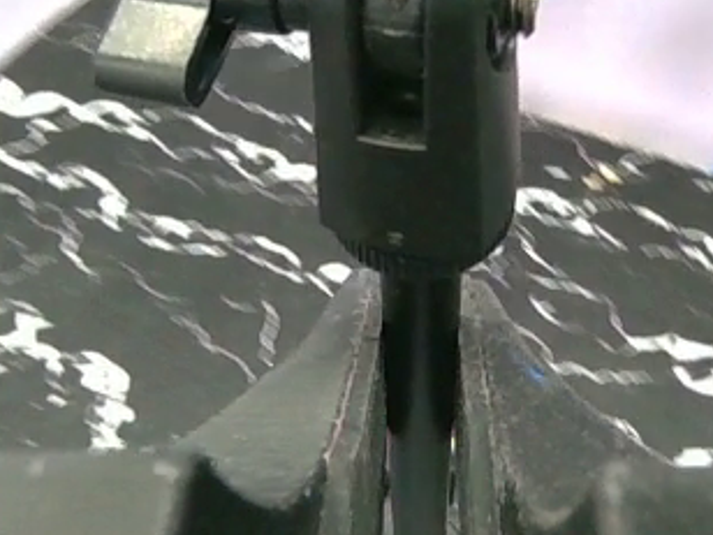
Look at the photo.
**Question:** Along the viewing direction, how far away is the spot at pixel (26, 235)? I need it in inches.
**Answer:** 20 inches.

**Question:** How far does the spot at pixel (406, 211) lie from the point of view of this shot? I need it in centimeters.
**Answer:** Around 9 centimeters.

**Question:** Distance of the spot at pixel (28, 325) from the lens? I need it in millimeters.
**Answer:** Its depth is about 469 millimeters.

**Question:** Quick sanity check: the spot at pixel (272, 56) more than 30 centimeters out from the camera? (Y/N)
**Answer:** Y.

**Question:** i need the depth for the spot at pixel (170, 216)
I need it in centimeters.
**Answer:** About 50 centimeters.

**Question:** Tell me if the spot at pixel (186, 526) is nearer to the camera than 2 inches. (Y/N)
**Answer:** Y.

